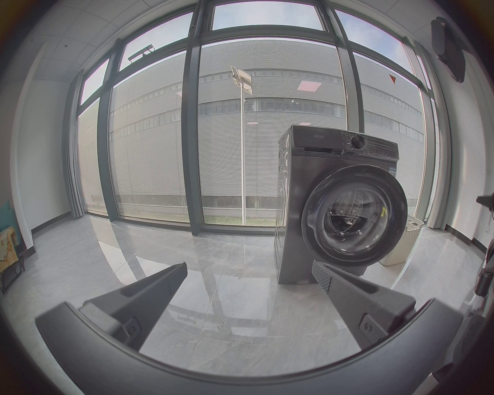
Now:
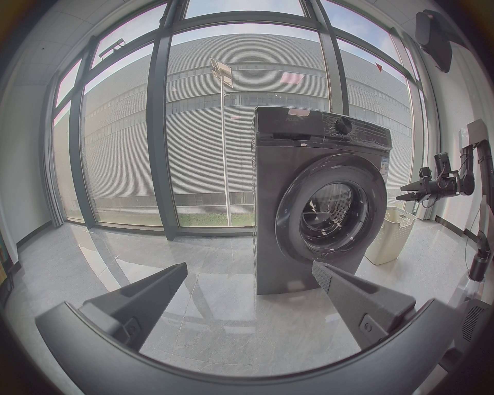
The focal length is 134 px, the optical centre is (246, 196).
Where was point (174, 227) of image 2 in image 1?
[199, 223]
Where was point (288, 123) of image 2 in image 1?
[316, 139]
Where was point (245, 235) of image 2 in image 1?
[267, 234]
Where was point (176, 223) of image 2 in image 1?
[201, 220]
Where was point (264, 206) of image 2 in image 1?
[294, 203]
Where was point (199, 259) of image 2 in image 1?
[223, 253]
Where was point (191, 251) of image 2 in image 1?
[215, 245]
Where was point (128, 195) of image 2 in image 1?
[156, 191]
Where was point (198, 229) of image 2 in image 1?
[221, 226]
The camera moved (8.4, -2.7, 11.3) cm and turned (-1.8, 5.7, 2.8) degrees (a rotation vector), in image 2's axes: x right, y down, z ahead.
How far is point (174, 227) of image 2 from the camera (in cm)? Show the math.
Match in image 1: (199, 223)
Lens distortion: too large to triangulate
Estimated depth ≈ 112.6 cm
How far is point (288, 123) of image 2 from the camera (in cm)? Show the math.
Match in image 1: (316, 139)
Lens distortion: too large to triangulate
Estimated depth ≈ 35.5 cm
